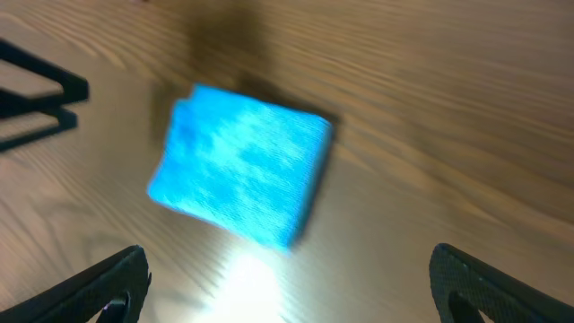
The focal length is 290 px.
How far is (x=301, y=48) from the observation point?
0.307 meters

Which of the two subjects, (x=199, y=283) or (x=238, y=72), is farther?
(x=238, y=72)

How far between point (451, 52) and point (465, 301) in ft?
0.811

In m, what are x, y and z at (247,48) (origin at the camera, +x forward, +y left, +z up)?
(0.329, 0.042, 0.126)

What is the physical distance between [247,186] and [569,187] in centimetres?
24.6

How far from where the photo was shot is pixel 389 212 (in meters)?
0.251

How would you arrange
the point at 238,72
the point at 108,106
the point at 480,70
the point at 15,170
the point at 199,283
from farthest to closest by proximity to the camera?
the point at 15,170
the point at 108,106
the point at 238,72
the point at 199,283
the point at 480,70

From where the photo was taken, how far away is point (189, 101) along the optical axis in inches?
11.23

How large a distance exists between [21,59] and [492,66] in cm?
34.3

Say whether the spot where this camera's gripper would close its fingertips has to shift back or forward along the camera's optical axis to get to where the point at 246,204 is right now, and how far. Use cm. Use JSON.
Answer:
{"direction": "forward", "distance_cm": 16.0}

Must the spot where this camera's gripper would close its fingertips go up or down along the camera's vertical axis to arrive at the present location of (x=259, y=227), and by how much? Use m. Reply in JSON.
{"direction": "down", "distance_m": 0.023}

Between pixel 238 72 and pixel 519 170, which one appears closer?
pixel 519 170

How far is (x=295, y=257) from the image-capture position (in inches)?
10.67

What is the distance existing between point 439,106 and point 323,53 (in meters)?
0.123

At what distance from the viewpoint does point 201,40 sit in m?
0.353

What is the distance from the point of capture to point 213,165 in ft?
0.869

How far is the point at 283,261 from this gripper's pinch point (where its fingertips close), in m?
0.189

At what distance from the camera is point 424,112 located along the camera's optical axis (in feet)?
0.838

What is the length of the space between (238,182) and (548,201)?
0.243m

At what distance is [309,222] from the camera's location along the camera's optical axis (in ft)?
0.893

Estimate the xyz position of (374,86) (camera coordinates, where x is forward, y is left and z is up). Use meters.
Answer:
(0.274, -0.085, 0.069)

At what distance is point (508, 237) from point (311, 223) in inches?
6.08

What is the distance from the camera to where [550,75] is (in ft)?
0.752

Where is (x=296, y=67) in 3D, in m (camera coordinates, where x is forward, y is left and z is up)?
(0.305, -0.013, 0.097)

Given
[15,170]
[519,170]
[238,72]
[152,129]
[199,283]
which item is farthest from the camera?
[15,170]

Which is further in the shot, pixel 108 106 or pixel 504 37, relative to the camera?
pixel 108 106

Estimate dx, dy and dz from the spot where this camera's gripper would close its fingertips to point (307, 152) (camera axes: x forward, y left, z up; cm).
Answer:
(15.5, -2.0, 4.2)
